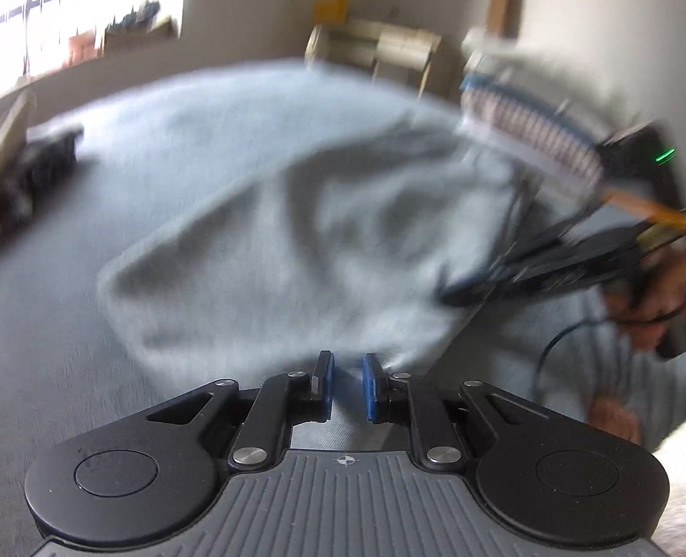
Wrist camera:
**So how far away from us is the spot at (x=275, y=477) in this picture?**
The spot at (x=275, y=477) appears at a camera distance of 2.1 in.

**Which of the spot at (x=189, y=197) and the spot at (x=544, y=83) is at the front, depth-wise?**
Comparing how far the spot at (x=189, y=197) and the spot at (x=544, y=83) are from the camera, the nearer is the spot at (x=189, y=197).

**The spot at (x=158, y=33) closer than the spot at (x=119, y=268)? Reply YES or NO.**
NO

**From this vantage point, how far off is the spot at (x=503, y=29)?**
The distance between the lens and the spot at (x=503, y=29) is 43.4 in.

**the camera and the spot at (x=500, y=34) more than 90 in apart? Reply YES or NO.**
NO

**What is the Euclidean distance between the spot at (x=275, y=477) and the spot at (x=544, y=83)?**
The direct distance between the spot at (x=275, y=477) and the spot at (x=544, y=83) works out to 21.3 in.

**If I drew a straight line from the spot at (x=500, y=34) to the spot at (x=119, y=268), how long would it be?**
In the real scene, the spot at (x=500, y=34) and the spot at (x=119, y=268) are separated by 68.5 in, point to point.

